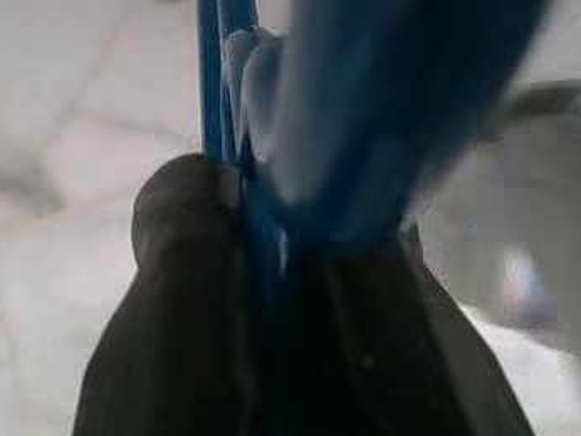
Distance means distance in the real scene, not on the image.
Q: How far would I have to move to get from the spot at x=516, y=62 to the spot at x=329, y=324 in a straight line?
A: 50 mm
Q: What's the z-distance of the spot at x=489, y=373 from the camera?
A: 68 mm
Q: Less than 200 mm between the lens and the spot at x=172, y=173? Answer yes or no.
A: Yes
Q: Let me know the depth of the spot at x=430, y=34.
A: 74 mm
Q: What is the Euclidean distance between the spot at x=489, y=373 and the spot at x=172, y=173?
A: 45 mm
Q: Is it the case that the spot at x=329, y=324 is closer to the camera than the spot at x=516, y=62? Answer yes or no.
A: Yes
Q: Please compute the straight-line distance between the spot at x=284, y=265 and the spot at x=304, y=289.
A: 4 mm
